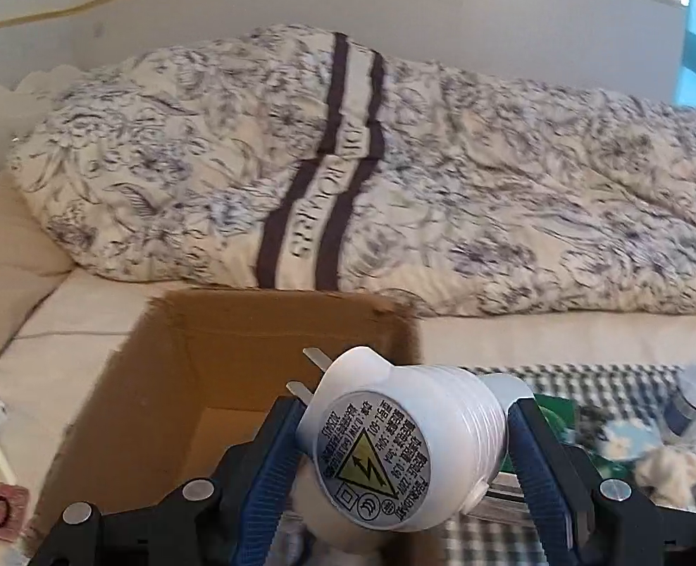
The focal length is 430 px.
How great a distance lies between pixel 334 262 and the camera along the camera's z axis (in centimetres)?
58.4

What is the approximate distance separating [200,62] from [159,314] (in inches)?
26.38

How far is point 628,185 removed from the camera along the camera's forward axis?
670 millimetres

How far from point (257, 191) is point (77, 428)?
0.513 metres

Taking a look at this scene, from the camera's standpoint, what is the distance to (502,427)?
0.103 m

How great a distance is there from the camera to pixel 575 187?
0.718 meters

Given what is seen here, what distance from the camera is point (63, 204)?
2.092 feet

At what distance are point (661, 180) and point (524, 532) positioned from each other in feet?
2.200

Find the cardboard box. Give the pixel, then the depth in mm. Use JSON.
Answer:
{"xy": [153, 376], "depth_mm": 338}

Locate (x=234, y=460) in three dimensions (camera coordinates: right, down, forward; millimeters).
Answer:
(-27, 40, 91)

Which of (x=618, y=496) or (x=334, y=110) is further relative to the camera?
(x=334, y=110)

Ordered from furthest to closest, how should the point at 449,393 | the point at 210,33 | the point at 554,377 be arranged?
the point at 210,33 → the point at 554,377 → the point at 449,393

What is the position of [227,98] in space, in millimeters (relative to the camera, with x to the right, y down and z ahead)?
(-242, -355, 768)

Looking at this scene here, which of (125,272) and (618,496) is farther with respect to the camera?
(125,272)

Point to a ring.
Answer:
(1, 509)

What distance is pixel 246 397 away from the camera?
16.59 inches

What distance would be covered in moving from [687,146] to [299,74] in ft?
2.595

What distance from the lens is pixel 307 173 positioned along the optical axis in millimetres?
732

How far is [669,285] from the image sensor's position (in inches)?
19.53
